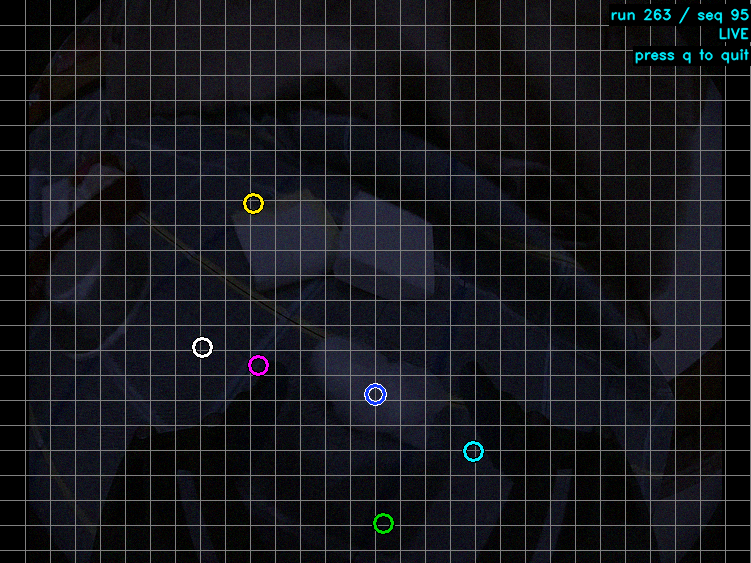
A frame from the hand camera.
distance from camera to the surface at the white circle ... 14 cm.
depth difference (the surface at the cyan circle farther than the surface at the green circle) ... 4 cm.
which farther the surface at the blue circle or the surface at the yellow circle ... The surface at the yellow circle.
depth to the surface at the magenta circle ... 15 cm.
